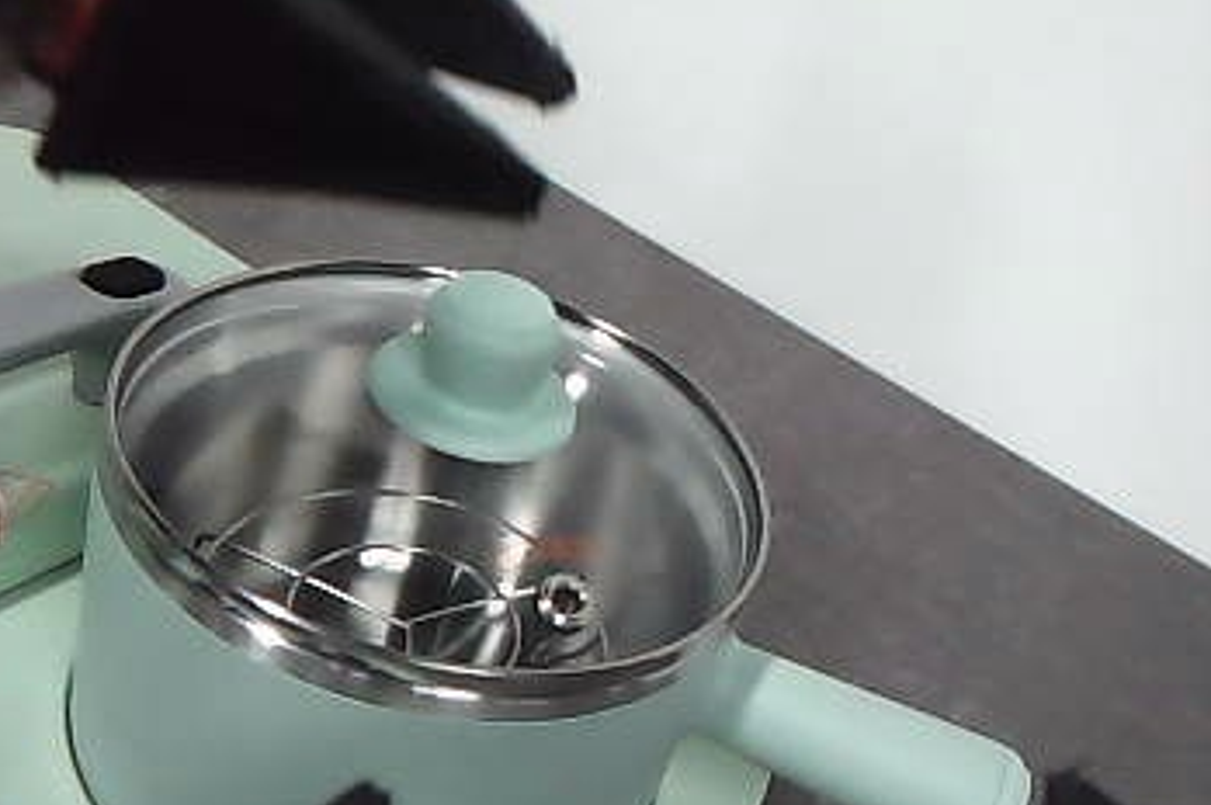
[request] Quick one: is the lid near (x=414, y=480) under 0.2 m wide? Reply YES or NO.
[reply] YES.
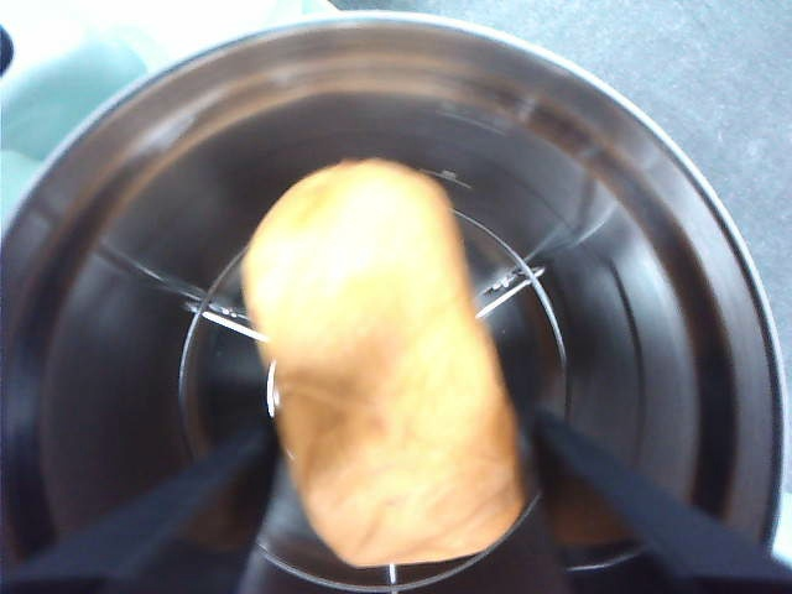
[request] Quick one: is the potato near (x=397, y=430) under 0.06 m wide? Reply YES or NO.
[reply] YES.
